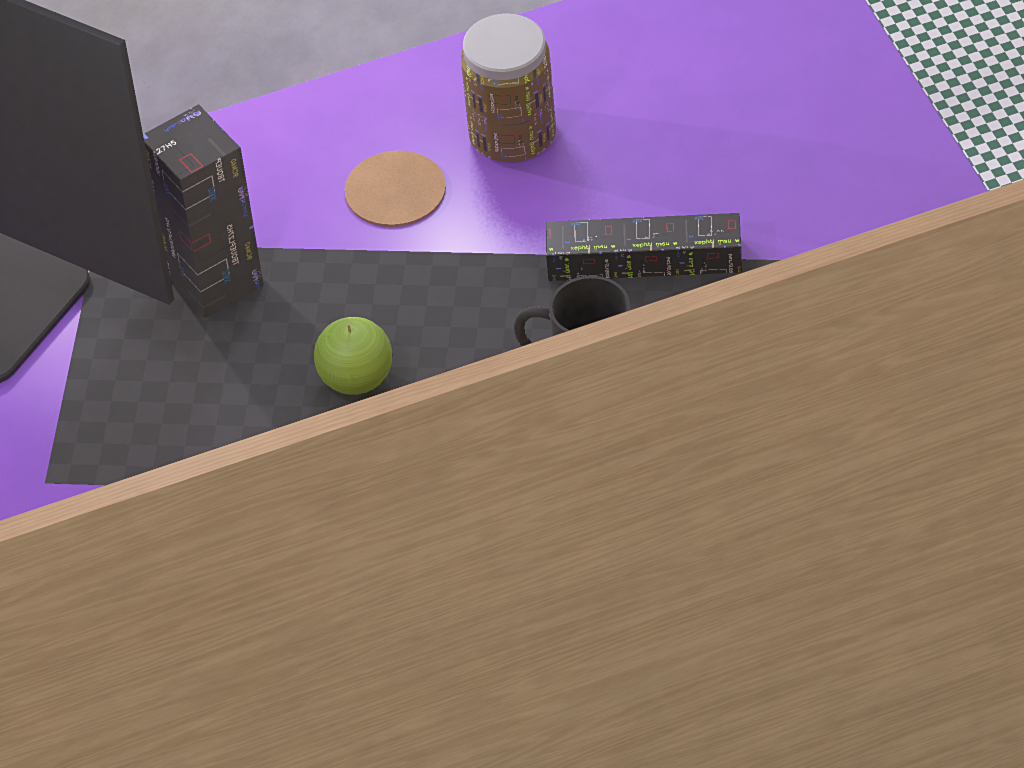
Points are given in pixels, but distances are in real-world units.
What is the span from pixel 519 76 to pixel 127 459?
531 millimetres

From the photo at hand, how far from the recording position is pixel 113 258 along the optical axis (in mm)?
3897

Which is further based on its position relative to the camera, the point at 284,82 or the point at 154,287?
the point at 284,82

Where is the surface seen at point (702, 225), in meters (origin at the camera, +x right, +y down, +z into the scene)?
(0.181, -0.151, 4.048)

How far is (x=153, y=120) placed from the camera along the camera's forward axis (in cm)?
450.5

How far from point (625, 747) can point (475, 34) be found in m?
0.747

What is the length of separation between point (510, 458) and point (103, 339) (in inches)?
29.02

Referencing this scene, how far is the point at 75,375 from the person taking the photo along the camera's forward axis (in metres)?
4.027

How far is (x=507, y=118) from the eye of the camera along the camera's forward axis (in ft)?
13.506

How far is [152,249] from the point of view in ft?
12.630

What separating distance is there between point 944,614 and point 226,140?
79.4cm

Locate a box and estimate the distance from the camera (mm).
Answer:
[203,210], 3963 mm

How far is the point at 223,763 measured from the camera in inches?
141.15

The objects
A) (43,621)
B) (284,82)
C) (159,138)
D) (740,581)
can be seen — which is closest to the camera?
(43,621)

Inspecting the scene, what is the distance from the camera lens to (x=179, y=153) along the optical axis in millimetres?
3939

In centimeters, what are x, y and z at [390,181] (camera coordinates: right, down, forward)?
(-11.9, -19.8, 415.9)

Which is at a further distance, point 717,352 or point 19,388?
point 19,388

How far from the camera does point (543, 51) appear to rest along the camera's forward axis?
13.423ft
